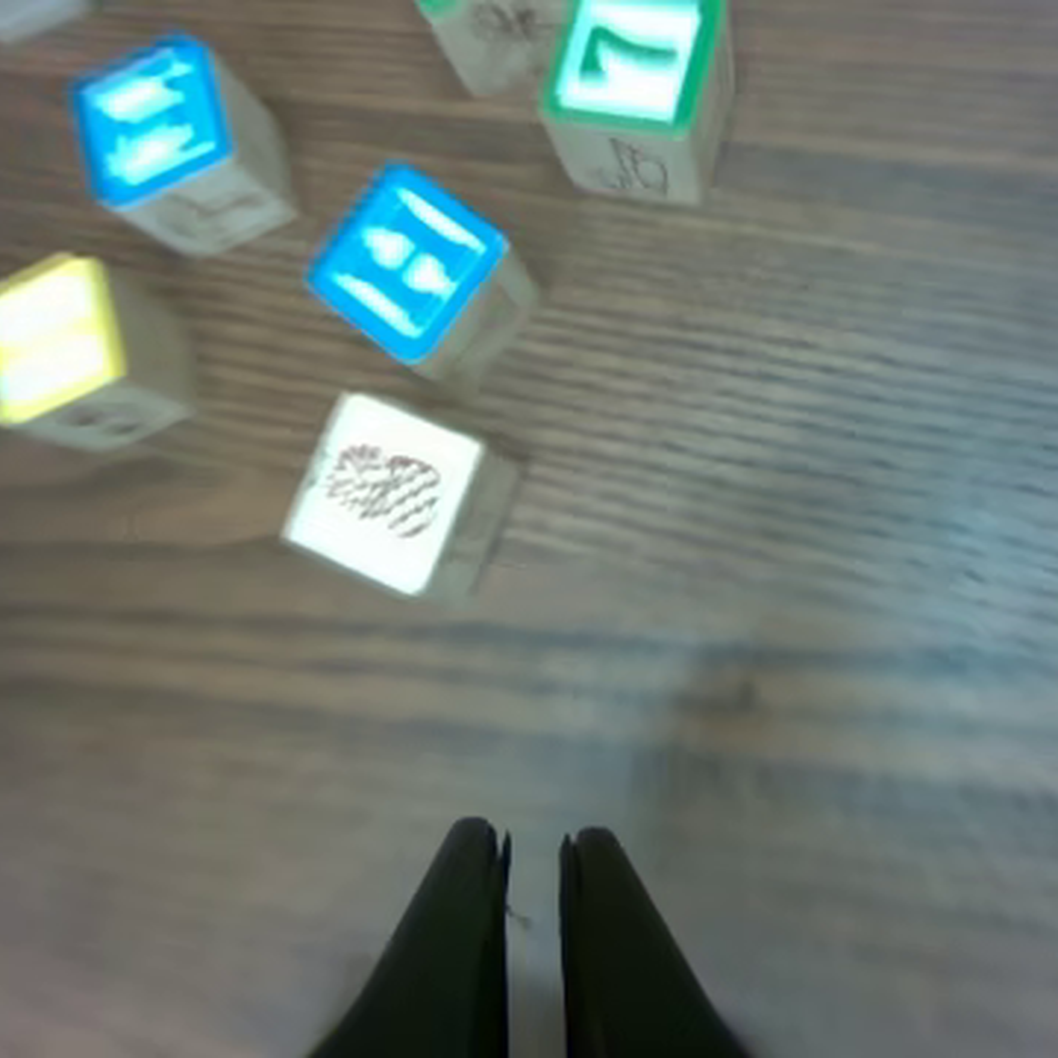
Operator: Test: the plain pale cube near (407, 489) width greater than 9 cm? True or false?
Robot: false
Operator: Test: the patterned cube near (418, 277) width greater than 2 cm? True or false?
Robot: true
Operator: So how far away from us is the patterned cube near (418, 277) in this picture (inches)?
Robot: 7.2 in
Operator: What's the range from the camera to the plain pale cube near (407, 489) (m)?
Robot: 0.179 m
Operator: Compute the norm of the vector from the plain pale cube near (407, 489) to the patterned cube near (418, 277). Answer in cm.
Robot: 4.1 cm
